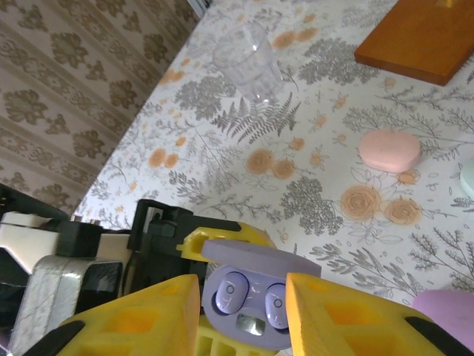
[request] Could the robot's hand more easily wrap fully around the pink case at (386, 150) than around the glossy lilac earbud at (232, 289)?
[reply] no
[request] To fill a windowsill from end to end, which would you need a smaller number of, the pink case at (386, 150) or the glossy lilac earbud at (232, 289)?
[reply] the pink case
